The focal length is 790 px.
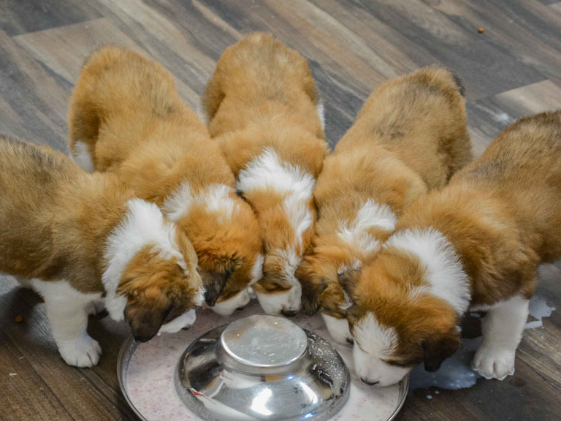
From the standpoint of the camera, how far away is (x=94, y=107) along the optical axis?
3695mm

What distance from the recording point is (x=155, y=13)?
5.85 m

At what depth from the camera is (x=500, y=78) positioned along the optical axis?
5443mm

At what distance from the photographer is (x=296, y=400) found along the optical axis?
2.98m

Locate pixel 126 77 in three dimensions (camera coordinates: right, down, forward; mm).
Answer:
(-723, -627, 3699)

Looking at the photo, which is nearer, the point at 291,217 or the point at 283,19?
the point at 291,217

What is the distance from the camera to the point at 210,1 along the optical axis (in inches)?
238

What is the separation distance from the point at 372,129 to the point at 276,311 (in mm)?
1020

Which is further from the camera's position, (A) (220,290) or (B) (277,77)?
(B) (277,77)

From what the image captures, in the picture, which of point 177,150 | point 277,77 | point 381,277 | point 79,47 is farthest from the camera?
point 79,47

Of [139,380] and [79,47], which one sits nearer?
[139,380]

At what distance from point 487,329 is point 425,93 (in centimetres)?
121

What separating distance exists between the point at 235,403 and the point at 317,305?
0.49 metres

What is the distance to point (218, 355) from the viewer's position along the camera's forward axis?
3.11 metres

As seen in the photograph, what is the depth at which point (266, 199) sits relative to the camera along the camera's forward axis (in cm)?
323

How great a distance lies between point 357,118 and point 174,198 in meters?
1.25

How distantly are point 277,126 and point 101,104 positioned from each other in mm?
827

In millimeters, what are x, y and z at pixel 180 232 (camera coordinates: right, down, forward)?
(-372, 83, 2921)

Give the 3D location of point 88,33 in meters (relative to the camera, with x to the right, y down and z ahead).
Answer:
(-1.35, -1.24, 5.52)

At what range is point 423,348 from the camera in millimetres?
2687

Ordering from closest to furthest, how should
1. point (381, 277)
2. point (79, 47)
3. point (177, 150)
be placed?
point (381, 277) < point (177, 150) < point (79, 47)

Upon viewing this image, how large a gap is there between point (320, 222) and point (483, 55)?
3.06 m

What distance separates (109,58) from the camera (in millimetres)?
3806
